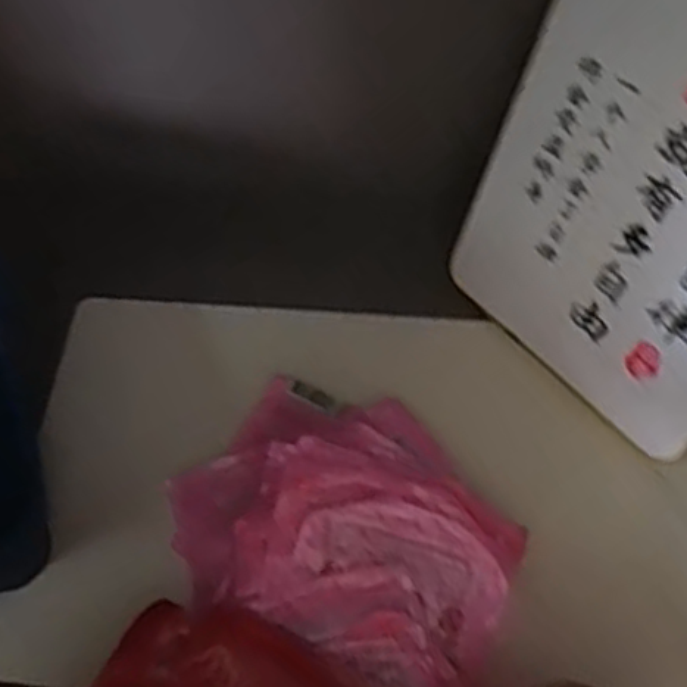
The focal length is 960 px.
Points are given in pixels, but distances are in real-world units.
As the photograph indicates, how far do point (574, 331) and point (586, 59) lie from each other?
0.526ft

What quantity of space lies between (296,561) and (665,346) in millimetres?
236

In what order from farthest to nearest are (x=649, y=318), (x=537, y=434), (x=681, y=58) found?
(x=537, y=434), (x=649, y=318), (x=681, y=58)

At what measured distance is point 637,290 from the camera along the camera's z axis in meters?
0.531

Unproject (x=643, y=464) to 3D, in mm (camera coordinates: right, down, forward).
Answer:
(182, 73, 576)

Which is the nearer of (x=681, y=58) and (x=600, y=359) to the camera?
(x=681, y=58)

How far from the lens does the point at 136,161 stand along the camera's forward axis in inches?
27.75

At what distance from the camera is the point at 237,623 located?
0.491m

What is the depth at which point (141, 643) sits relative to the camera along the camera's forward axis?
485mm

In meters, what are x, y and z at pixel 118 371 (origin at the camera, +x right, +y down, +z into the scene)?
(-0.149, 0.019, 0.637)

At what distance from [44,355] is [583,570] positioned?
384 mm

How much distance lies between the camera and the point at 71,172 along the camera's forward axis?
0.694 m

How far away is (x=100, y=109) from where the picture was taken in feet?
2.056

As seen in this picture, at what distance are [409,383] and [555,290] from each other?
4.66 inches

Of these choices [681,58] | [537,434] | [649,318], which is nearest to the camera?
[681,58]

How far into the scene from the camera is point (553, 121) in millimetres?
530

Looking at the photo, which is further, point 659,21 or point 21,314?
point 21,314

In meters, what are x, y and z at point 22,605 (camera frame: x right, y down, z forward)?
(-0.183, 0.150, 0.549)

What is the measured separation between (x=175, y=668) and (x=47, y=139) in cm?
35.9

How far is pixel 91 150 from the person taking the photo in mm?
675

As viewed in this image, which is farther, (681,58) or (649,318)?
(649,318)

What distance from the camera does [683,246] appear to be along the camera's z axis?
1.643ft

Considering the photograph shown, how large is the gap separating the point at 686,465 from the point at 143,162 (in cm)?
43.0
